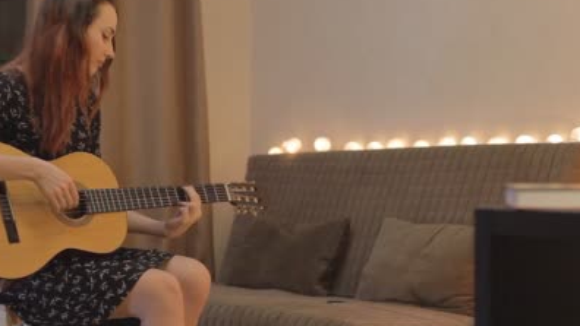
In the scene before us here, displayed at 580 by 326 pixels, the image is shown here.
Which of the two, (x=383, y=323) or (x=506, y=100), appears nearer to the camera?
(x=383, y=323)

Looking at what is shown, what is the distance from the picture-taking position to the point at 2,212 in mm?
2381

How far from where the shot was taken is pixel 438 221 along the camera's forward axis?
3403mm

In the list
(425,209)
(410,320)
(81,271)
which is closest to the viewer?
(81,271)

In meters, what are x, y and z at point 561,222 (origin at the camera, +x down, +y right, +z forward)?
(0.05, 0.23, 0.95)

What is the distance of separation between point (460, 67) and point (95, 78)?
138cm

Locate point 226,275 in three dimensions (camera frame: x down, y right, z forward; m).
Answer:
(0.40, -0.22, 3.96)

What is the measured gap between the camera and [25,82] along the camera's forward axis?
98.2 inches

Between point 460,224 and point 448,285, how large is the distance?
0.28 meters

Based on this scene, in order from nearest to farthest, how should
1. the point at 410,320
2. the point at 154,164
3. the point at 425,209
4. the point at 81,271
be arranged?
the point at 81,271 < the point at 410,320 < the point at 425,209 < the point at 154,164

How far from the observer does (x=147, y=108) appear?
4.37 m

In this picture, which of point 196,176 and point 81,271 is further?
point 196,176

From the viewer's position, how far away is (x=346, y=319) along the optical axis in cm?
278

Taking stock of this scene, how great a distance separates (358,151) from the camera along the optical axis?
384 cm

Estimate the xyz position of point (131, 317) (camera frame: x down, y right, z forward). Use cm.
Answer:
(34, -35, 245)

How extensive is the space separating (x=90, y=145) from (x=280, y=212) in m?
1.50

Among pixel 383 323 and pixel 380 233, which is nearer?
pixel 383 323

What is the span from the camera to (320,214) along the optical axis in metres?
3.89

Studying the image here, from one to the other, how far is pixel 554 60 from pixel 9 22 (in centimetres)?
219

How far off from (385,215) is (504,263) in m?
2.61

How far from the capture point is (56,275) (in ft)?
7.71

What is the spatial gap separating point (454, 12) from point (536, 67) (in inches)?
16.2

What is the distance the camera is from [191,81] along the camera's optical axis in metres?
4.43
